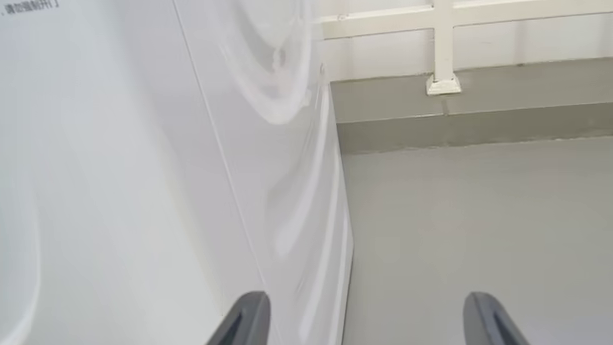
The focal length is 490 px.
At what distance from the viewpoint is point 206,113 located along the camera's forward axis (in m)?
0.247

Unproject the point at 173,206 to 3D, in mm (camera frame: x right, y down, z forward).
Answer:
(-58, 15, 221)

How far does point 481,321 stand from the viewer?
8.7 cm

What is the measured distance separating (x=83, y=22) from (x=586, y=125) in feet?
3.072

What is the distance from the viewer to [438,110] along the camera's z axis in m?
0.940

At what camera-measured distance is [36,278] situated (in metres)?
0.262

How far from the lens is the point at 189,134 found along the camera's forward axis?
0.752 feet

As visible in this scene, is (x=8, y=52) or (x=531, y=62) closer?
(x=8, y=52)

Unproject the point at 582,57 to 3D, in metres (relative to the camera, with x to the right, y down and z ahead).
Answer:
(0.583, -0.244, 1.024)

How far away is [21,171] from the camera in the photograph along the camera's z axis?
0.232 m

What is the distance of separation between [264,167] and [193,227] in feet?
0.352

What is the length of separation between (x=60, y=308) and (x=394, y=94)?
839mm

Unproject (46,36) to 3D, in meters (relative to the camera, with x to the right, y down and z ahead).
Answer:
(-0.092, -0.048, 0.189)

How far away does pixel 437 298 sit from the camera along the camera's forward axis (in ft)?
2.029

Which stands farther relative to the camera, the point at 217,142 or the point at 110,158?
the point at 217,142

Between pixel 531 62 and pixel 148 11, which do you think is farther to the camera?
pixel 531 62

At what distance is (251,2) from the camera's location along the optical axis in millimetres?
325

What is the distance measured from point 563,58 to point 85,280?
1063 millimetres

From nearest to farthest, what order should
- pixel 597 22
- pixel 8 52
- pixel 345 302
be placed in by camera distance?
pixel 8 52
pixel 345 302
pixel 597 22

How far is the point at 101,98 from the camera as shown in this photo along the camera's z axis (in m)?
0.198

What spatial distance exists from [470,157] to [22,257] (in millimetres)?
801

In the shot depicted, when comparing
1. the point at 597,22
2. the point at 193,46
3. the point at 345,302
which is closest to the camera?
the point at 193,46

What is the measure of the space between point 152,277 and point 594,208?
0.706m
